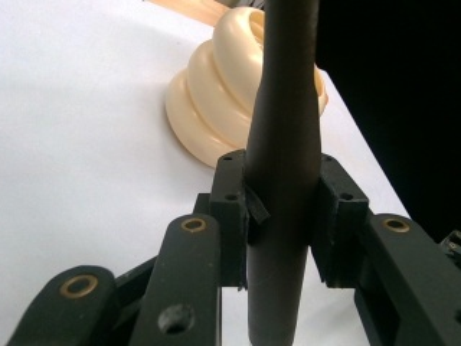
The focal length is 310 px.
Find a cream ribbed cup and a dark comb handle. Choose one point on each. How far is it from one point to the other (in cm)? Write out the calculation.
Cream ribbed cup: pixel (205, 98), depth ≈ 21.9 cm
Dark comb handle: pixel (281, 136), depth ≈ 8.2 cm
Offset across the image ≈ 5.6 cm
Depth offset = 21.9 - 8.2 = 13.7 cm
Distance = √(offset across the image² + depth offset²) = √(5.6² + 13.7²) = 14.8 cm
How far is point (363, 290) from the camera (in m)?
0.08
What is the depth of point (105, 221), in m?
0.18
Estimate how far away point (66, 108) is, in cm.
20.3
